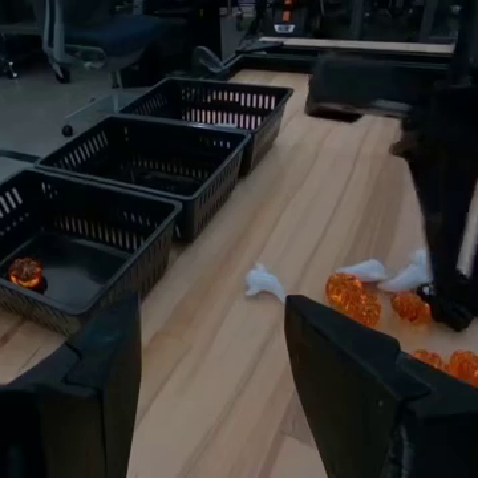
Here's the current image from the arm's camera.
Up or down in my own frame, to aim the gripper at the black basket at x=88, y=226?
down
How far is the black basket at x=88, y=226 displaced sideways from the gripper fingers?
9.8 centimeters to the left
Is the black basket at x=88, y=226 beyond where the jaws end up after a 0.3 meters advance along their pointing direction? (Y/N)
N
